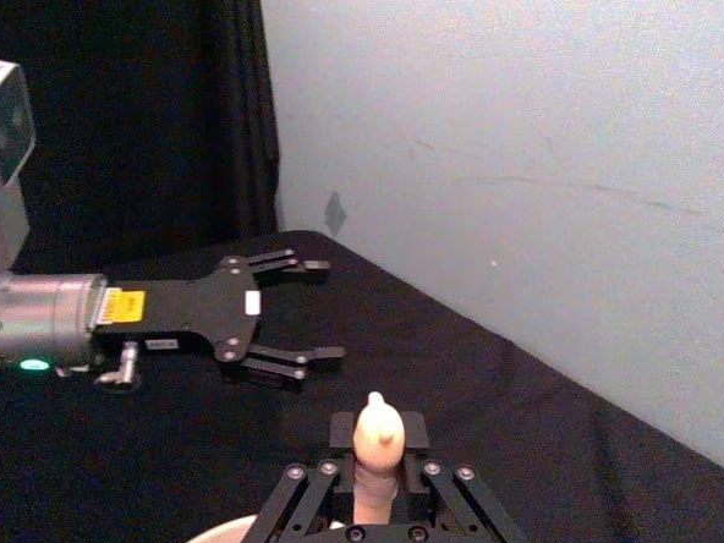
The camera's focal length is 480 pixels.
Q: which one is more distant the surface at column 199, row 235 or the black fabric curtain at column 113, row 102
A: the surface at column 199, row 235
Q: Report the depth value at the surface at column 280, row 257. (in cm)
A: 35.0 centimeters
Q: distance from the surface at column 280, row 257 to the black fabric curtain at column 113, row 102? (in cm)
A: 61.2 centimeters
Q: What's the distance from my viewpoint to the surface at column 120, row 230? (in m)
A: 0.845 meters
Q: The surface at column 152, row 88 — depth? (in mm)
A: 803 millimeters
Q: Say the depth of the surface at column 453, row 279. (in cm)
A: 57.3 centimeters
